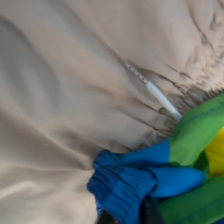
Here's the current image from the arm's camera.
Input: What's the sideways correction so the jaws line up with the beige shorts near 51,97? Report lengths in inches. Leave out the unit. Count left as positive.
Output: 2.2
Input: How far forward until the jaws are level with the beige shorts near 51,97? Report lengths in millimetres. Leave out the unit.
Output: 27
